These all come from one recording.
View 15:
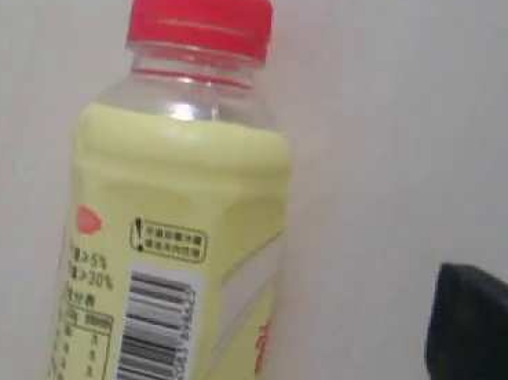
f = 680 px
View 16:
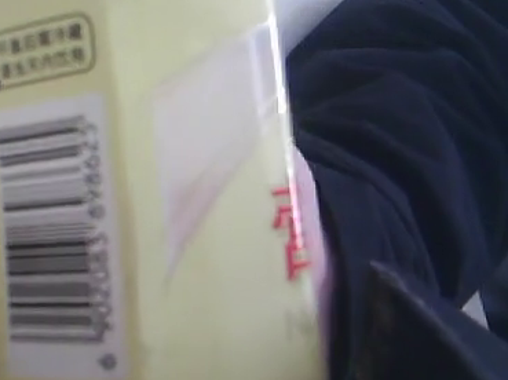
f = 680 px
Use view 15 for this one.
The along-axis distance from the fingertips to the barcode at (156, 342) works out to 3.7 centimeters.
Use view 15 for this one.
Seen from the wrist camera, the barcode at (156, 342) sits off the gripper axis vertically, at 3.6 centimeters down.
